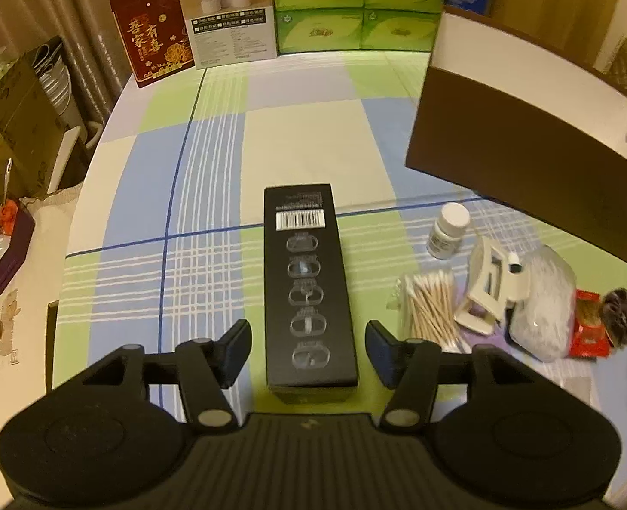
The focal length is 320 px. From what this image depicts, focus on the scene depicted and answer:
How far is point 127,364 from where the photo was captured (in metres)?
0.078

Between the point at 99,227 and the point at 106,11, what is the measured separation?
128.2 centimetres

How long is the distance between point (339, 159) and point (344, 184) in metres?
0.034

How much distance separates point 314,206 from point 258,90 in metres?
0.286

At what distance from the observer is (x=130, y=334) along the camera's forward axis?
230 millimetres

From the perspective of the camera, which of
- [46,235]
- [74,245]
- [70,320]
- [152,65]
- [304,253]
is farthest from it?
[46,235]

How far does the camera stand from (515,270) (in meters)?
0.222

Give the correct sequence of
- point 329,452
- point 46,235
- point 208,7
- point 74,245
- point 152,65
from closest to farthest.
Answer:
point 329,452, point 74,245, point 208,7, point 152,65, point 46,235

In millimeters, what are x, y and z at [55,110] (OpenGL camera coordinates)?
(-992, 549, -832)

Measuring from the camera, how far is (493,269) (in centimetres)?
22.3

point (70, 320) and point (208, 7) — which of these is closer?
point (70, 320)

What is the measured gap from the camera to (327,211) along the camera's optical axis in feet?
0.598

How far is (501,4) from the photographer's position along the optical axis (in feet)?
1.440

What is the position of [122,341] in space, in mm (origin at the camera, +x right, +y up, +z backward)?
(-158, -73, -226)

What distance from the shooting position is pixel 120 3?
270mm

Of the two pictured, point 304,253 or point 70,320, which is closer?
point 304,253

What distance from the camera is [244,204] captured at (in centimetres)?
29.2

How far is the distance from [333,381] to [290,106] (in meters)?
0.333

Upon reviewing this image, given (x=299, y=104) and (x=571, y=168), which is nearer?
(x=571, y=168)

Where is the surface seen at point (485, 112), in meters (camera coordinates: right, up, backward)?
(0.136, 0.111, -0.208)

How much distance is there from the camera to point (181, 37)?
37.2 centimetres

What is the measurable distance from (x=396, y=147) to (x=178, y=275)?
25.3 centimetres

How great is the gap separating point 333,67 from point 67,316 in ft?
1.503
